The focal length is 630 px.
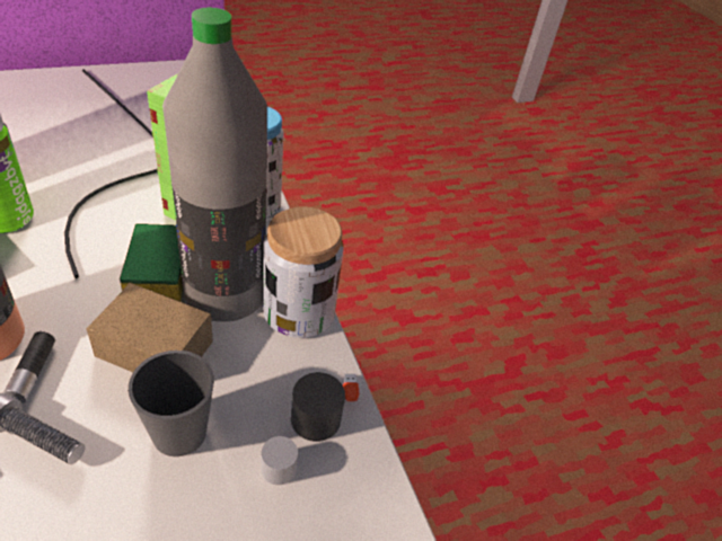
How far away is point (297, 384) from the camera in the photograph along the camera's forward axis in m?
0.578

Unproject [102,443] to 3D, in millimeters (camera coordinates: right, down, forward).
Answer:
(-229, 153, 561)

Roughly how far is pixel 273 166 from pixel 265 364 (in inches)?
9.54

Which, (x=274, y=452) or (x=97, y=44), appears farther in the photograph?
(x=97, y=44)

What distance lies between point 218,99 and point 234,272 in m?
0.184

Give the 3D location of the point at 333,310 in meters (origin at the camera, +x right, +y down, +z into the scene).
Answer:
(-0.029, 0.042, 0.668)

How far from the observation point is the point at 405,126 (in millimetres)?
2215

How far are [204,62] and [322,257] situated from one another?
19.9 centimetres

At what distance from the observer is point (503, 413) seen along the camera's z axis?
55.48 inches

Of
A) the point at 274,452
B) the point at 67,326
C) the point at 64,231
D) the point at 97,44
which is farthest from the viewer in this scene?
the point at 97,44

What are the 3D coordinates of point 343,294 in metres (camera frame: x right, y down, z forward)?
(-0.044, 0.062, 1.609)

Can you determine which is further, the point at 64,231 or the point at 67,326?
the point at 64,231

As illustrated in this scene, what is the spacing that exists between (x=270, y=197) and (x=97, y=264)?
21.2cm

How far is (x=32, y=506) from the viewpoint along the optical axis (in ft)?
1.690

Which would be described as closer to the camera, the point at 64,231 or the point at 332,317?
the point at 332,317

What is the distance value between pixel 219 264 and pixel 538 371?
108.0 cm

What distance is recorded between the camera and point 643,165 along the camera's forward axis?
2.217m

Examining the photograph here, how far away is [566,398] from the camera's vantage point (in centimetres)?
145.8

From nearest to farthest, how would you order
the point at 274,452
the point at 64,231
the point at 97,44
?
the point at 274,452, the point at 64,231, the point at 97,44

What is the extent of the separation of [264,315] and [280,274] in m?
0.089

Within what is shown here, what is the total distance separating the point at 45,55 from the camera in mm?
1013

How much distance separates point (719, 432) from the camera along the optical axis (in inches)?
56.68

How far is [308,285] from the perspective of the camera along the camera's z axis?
60.9cm
